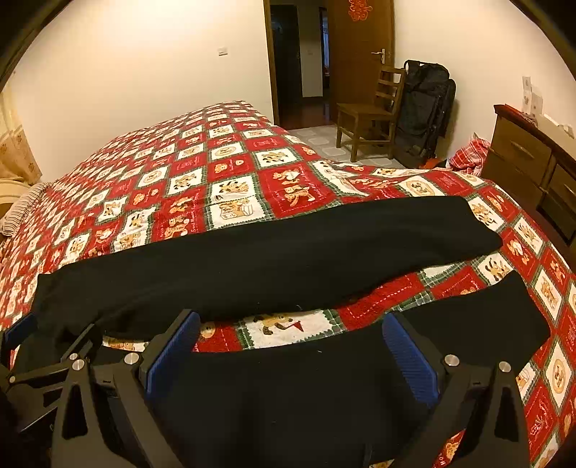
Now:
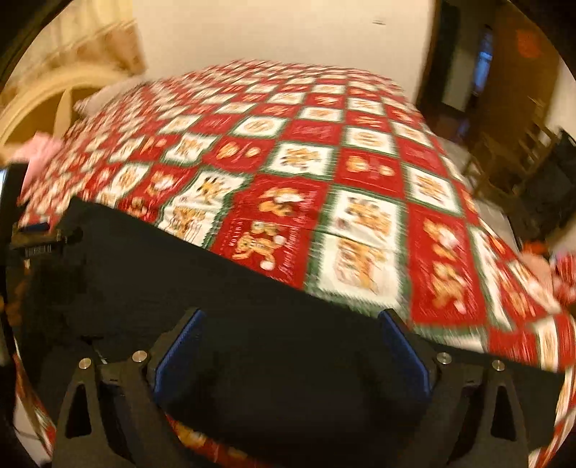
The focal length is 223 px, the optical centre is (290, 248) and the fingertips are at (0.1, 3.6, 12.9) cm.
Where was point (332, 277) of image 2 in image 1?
[220, 220]
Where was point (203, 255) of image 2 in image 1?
[147, 247]
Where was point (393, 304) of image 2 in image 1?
[261, 215]
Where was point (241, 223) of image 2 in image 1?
[162, 225]
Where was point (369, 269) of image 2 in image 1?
[240, 208]
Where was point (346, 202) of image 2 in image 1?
[218, 188]
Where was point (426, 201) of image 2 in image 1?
[272, 164]
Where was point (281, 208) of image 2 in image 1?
[182, 207]
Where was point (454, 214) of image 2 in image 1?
[294, 161]
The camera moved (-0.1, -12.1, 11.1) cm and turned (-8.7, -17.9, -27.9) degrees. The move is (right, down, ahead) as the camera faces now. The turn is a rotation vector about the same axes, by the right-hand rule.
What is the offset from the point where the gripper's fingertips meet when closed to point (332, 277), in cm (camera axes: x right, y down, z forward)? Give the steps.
In image 1: (220, 220)
Lens distortion: small
Corrected for the turn = (220, 220) rotated by (8.7, 17.9, 27.9) degrees = (317, 174)
Parallax in y = 174 - 277 = -103 px
Pixels from centre = 174 - 248 = -74 px
Depth = (focal length * move down - pixels from centre * move ahead) / parallax = (223 * (-12.1) - (-74) * 11.1) / (-103) = (-2698.3 - (-821.4)) / (-103) = -1876.9 / (-103) = 18.2 cm
Right of the camera: about 3.6 cm
Down from the camera: about 2.5 cm
Offset = (right, down, depth) - fingertips = (3.6, 2.5, 18.2) - (0.1, 3.6, 12.9) = (3.5, -1.1, 5.3) cm
Between the fingers? no
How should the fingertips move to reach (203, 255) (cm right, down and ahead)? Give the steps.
In image 1: (147, 247)
Lens distortion: too large to triangulate
Depth: about 19.0 cm
Right of the camera: about -7.8 cm
Down from the camera: about 0.6 cm
Offset = (right, down, depth) - fingertips = (-7.8, 0.6, 19.0) - (0.1, 3.6, 12.9) = (-7.9, -3.0, 6.1) cm
Between the fingers? no
